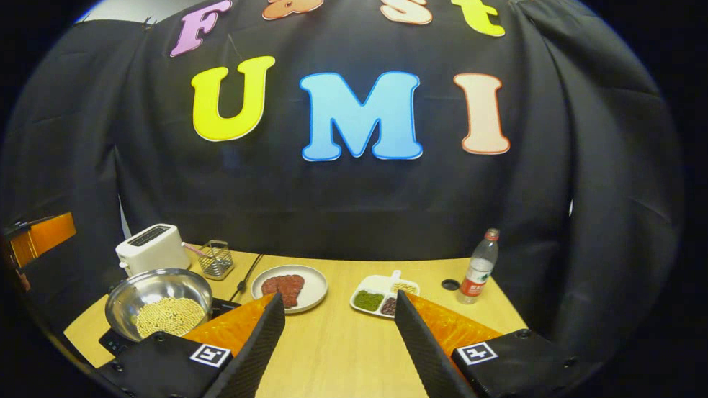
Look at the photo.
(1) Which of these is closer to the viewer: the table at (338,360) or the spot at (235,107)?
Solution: the table at (338,360)
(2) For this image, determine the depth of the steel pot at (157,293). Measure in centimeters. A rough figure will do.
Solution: 37 cm
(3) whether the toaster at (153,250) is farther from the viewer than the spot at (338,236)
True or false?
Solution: false
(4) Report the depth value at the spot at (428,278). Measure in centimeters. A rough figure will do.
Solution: 63 cm
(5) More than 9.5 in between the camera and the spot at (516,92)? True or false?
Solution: true
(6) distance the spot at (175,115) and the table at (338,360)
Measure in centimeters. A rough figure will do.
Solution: 99 cm
